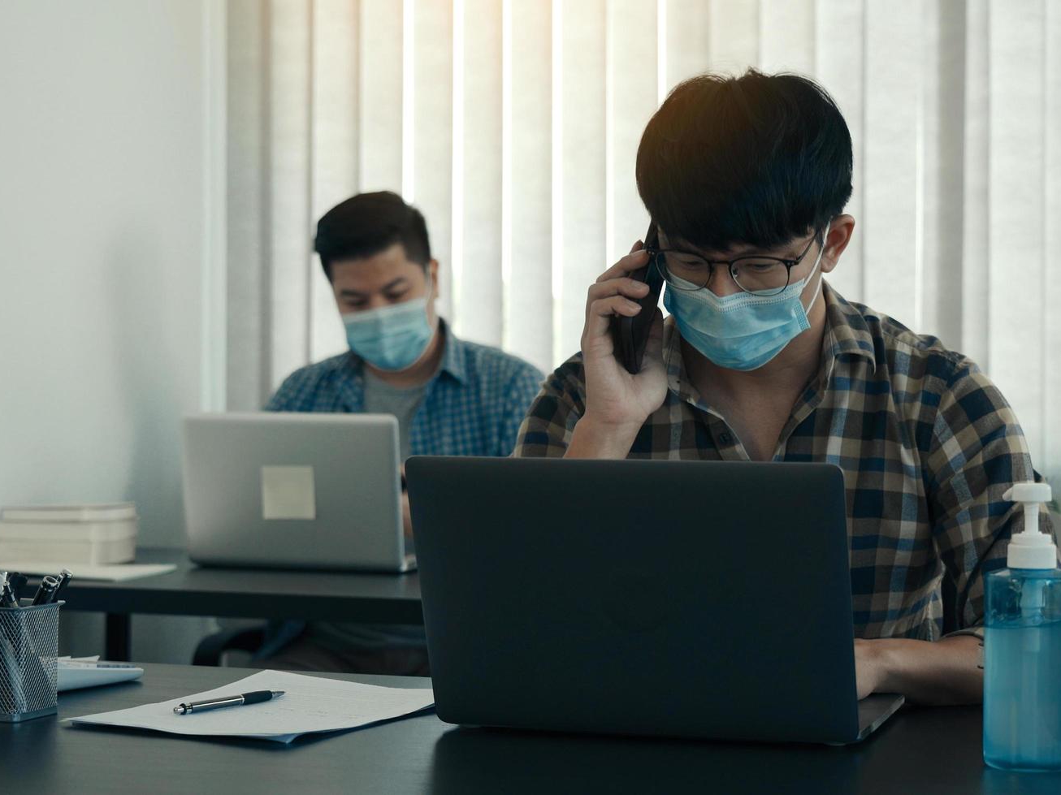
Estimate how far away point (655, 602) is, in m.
1.013
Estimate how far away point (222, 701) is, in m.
1.210
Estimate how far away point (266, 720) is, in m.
1.195
